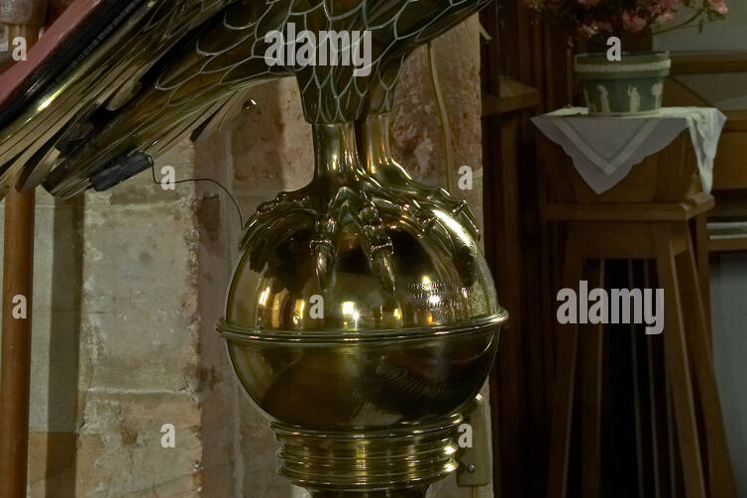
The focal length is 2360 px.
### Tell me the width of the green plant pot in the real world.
0.14 m

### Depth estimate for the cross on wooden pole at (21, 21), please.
2.32 m

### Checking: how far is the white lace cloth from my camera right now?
3.91 m

